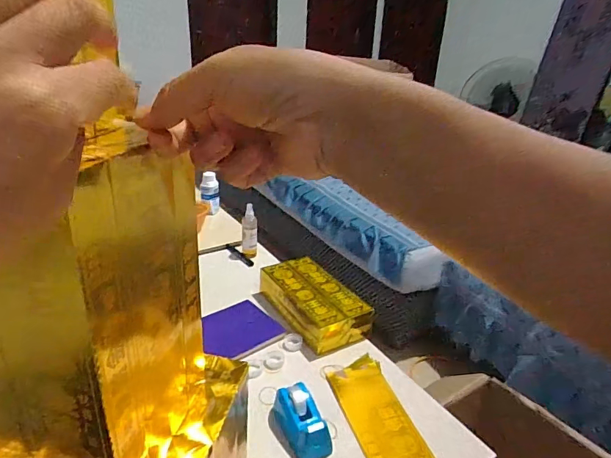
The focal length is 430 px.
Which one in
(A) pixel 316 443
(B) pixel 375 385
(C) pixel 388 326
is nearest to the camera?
(A) pixel 316 443

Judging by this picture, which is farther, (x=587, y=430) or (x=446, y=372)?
(x=446, y=372)

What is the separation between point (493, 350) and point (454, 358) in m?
0.209

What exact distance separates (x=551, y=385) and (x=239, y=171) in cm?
117.5

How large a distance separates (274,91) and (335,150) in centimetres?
4.1

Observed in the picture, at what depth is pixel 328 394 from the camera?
0.750 metres

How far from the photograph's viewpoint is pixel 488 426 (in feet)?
3.377

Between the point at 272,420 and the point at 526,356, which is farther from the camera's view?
the point at 526,356

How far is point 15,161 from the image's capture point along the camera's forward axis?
146mm

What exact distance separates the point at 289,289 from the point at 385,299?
32.66 inches

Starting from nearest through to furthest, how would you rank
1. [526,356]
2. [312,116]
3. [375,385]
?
[312,116], [375,385], [526,356]

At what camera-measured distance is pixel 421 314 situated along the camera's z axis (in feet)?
5.099

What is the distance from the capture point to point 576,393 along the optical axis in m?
1.038

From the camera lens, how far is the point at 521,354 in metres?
1.195

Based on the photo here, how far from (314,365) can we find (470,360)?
79.7 cm

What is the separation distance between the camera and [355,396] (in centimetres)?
75.2

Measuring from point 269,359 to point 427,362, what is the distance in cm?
96.5

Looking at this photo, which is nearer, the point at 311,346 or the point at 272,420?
the point at 272,420

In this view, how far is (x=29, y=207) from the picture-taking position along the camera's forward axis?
157mm

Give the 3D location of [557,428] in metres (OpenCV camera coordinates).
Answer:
(0.518, 0.410, 0.907)

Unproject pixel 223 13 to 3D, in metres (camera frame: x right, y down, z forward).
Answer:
(-0.135, -0.355, 0.698)

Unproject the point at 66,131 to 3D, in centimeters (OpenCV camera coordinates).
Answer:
(-8.9, -3.6, 15.6)

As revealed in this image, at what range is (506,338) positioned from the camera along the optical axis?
1234mm
